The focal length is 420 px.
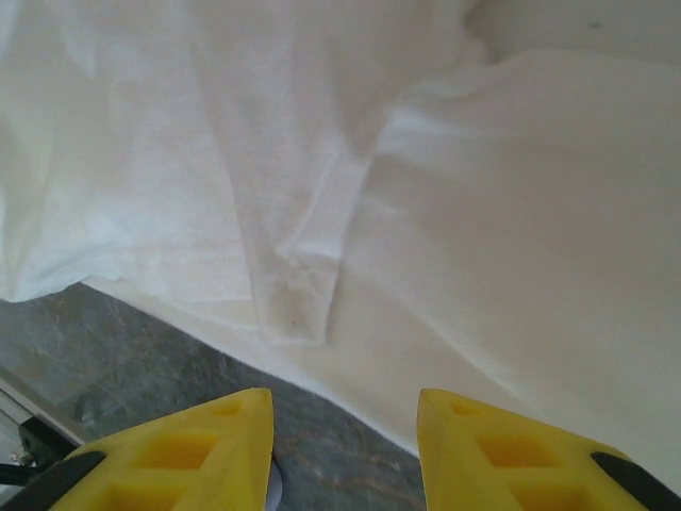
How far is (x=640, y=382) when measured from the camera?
0.10 m

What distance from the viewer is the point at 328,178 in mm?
122

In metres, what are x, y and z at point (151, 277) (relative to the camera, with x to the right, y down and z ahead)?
(-0.082, 0.011, 0.176)

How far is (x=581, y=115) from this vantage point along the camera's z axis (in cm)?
8.8

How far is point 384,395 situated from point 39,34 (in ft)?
0.61

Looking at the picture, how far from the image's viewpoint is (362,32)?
10.3 cm

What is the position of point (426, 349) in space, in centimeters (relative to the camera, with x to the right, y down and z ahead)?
(2.5, 3.0, 12.7)

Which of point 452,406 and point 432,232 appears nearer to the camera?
point 452,406

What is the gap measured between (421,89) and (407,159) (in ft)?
0.06

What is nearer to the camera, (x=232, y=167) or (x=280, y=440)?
(x=232, y=167)

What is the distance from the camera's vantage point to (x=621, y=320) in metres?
0.10

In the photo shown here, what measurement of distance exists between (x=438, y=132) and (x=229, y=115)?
0.221 ft

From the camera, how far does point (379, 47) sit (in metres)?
0.10

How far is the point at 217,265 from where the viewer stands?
0.515 ft

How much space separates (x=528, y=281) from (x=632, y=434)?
48mm

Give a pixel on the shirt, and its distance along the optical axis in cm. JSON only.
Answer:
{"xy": [293, 298], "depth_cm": 14.5}

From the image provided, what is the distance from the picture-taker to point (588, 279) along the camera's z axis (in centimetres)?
9.8

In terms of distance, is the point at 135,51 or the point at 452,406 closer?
the point at 452,406
